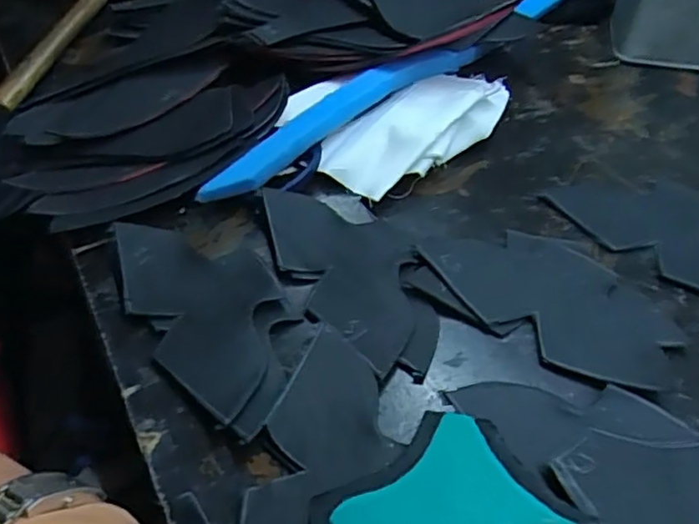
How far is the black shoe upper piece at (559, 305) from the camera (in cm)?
41.3
